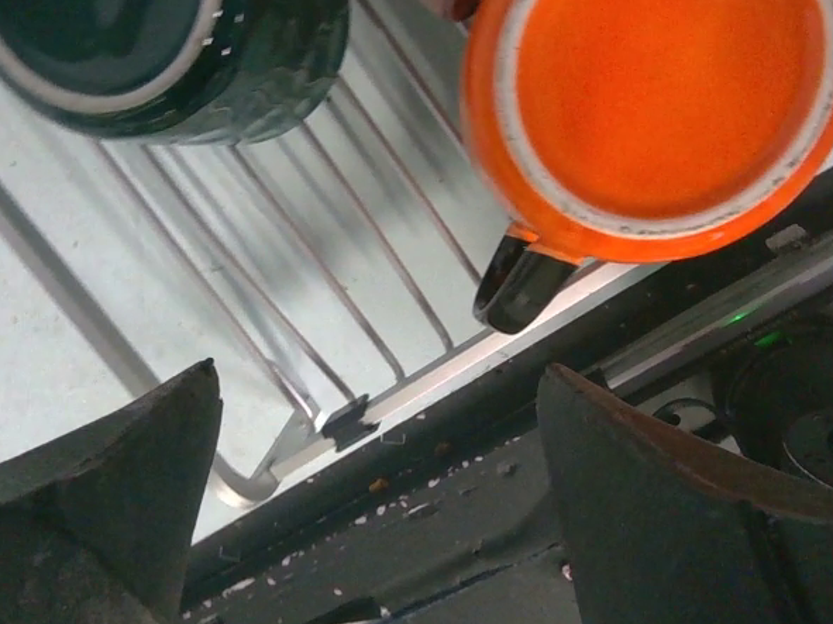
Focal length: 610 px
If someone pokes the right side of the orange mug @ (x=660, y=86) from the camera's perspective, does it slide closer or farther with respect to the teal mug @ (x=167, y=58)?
closer

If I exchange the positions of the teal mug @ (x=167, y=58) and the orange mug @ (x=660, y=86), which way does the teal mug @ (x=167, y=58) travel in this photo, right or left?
right

